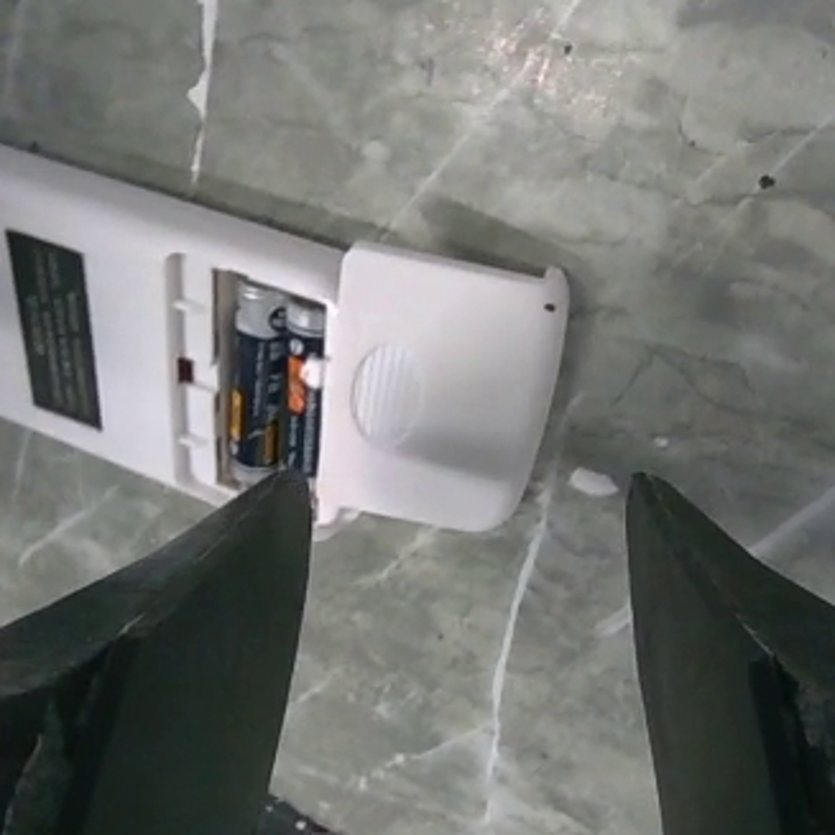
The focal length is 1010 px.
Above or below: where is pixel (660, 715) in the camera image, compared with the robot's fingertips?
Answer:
In the camera image, pixel (660, 715) is below the robot's fingertips.
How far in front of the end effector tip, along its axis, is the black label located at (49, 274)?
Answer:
Around 1.7 in to go.
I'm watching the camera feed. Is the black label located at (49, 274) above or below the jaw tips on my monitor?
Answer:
In the camera image, the black label located at (49, 274) is above the jaw tips.
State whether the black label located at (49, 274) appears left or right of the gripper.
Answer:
Left!
